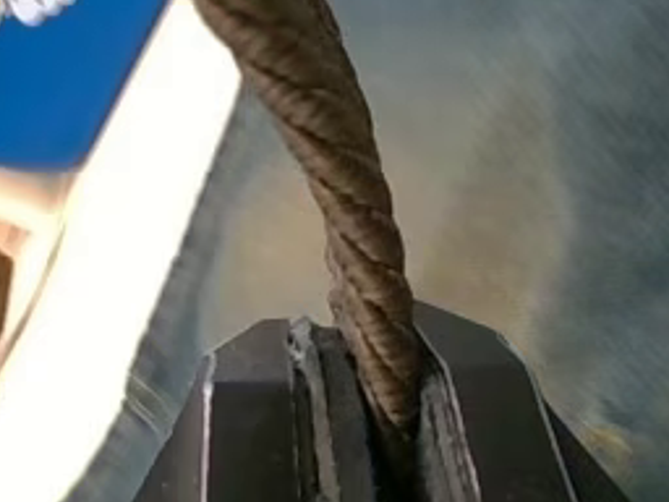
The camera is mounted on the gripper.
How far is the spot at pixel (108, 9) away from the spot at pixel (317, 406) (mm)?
Roughly 502 millimeters.

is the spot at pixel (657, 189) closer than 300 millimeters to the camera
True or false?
true

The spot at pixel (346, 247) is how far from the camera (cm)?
Depth: 7.4 centimeters.

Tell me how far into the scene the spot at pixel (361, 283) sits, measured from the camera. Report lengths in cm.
Looks like 7.5 centimeters.

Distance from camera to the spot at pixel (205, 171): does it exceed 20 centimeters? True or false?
true

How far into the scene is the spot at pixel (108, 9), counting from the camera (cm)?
54.1 centimeters from the camera.

